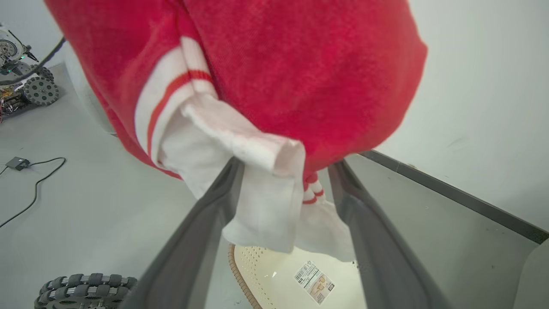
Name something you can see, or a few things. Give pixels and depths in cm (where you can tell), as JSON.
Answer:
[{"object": "wheeled machine", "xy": [40, 90], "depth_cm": 131.4}, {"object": "cream perforated basket", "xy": [257, 266], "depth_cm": 47.1}, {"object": "small black box", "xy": [17, 163]}]

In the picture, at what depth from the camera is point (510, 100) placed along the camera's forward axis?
36.9 centimetres

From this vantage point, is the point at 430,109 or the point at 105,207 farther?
the point at 105,207

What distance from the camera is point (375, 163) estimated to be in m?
0.73

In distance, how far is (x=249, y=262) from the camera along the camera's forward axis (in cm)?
45.4

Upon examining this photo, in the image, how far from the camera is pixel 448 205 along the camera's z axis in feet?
1.90

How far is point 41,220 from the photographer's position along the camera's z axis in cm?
69.4

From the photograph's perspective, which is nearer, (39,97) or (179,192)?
(179,192)

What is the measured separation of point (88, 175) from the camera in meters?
0.84

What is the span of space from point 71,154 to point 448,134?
1431 millimetres

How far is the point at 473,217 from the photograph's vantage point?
543 millimetres

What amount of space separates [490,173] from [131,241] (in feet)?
3.07

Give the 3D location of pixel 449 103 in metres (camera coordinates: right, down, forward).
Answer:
(0.374, -0.109, 0.454)

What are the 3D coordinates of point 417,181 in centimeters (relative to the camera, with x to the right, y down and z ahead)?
(41.9, 8.1, 63.2)

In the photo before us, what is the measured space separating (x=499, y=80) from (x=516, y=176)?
0.21 meters

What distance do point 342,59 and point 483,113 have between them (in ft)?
1.68

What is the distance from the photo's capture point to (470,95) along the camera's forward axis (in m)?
0.41
